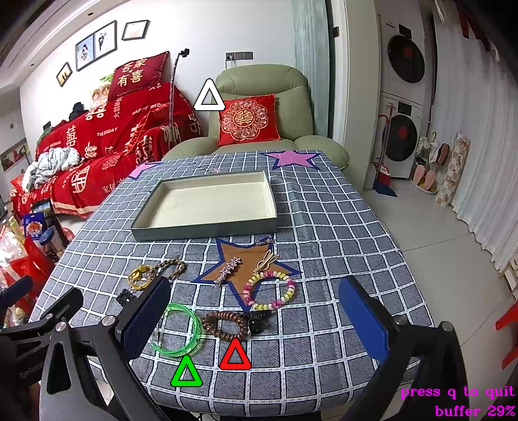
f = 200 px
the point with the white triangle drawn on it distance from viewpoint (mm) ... 1623
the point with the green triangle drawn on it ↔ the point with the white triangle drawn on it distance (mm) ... 2049
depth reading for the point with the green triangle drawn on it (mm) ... 180
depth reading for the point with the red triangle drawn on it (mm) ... 202
